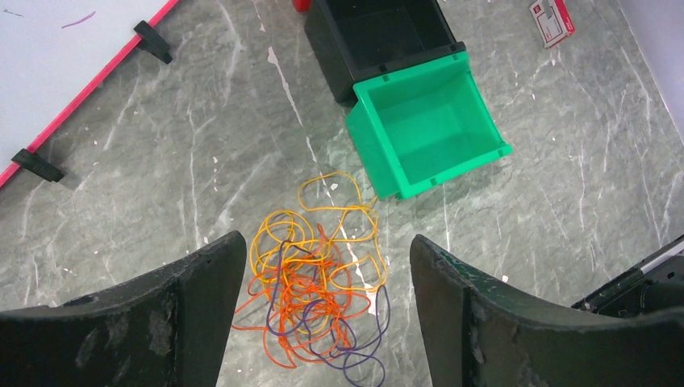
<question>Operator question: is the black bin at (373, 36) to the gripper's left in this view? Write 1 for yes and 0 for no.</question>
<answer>0</answer>
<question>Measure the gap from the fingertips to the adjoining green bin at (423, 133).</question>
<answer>31.8 cm</answer>
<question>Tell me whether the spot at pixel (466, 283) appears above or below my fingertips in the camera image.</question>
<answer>below</answer>
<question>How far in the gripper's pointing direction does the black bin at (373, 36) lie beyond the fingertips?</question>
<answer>35.1 cm</answer>
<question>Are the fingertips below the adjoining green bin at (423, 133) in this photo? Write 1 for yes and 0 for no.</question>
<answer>1</answer>
